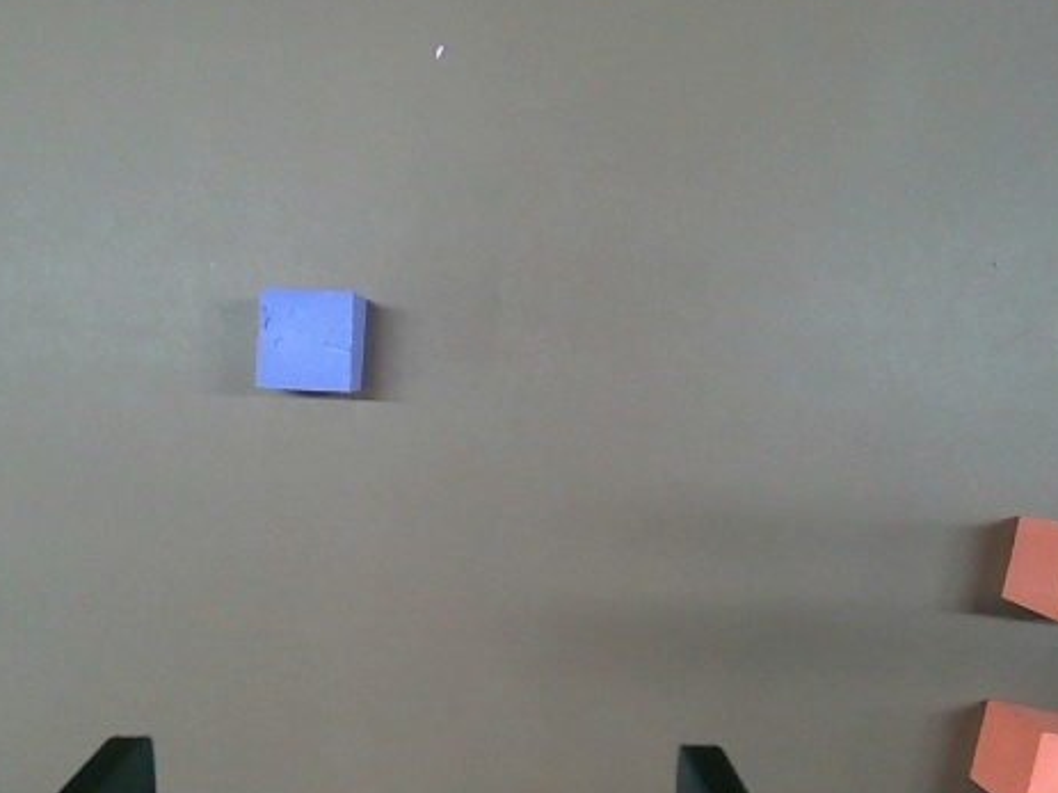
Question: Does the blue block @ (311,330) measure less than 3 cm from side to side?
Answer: No.

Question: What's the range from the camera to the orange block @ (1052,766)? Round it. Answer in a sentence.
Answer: The camera is 57 cm from the orange block @ (1052,766).

